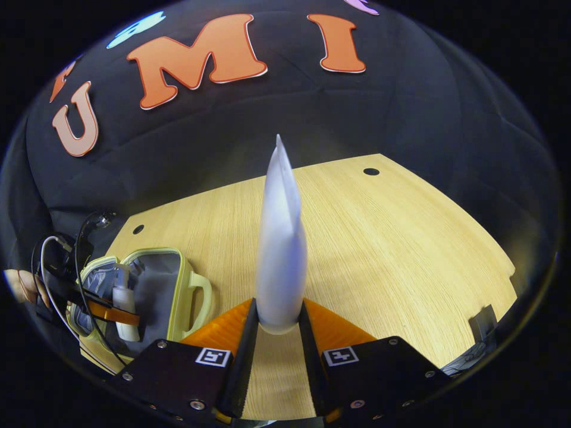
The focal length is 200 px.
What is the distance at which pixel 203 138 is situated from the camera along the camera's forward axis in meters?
0.49

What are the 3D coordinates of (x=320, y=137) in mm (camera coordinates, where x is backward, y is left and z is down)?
(-578, -118, -288)

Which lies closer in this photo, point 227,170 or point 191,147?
point 191,147

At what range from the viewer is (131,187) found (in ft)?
1.73

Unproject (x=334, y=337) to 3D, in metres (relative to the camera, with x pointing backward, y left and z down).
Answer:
(-0.082, -0.028, 0.076)

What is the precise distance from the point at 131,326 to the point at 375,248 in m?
0.50

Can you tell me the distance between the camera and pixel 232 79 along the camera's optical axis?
1.241 ft

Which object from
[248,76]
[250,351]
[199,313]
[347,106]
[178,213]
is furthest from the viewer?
[178,213]

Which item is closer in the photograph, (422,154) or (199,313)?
(199,313)

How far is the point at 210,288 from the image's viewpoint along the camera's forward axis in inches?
11.95

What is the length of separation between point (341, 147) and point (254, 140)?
303 mm

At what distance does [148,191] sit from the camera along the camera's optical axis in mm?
567

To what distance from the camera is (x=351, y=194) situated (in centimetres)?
50.8

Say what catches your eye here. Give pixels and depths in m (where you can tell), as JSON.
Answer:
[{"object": "pump bottle", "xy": [124, 298]}, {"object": "white squeeze tube", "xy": [281, 249]}, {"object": "wooden table", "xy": [397, 249], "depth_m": 0.340}, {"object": "suitcase", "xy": [171, 285]}]

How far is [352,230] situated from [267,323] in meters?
0.34

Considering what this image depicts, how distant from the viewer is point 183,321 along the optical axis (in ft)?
0.77

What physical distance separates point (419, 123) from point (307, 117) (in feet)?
1.54

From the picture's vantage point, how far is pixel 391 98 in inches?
19.07
